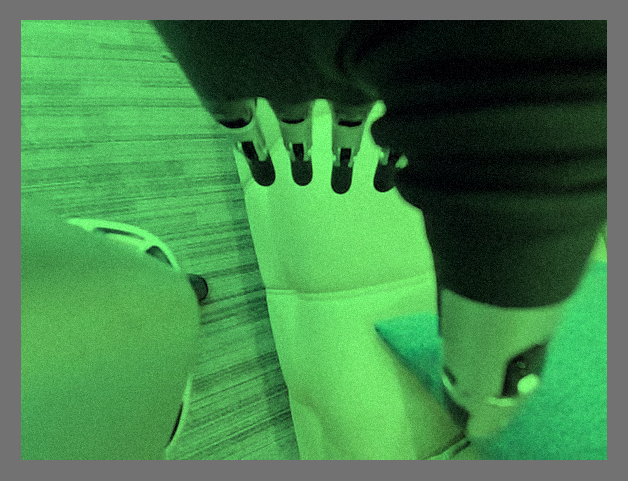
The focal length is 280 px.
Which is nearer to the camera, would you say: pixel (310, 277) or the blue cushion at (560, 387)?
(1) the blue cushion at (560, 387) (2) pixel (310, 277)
1
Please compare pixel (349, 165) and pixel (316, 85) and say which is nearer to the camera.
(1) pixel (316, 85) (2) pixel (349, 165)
1
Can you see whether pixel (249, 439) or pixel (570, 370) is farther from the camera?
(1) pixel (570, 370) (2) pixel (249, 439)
2
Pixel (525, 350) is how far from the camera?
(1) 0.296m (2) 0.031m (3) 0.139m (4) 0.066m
4
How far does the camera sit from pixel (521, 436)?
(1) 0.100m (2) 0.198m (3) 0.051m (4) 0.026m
2
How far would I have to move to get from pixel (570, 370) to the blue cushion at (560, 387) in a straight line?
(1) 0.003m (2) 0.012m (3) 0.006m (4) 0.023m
4
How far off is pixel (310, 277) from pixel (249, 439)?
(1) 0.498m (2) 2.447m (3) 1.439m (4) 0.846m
1
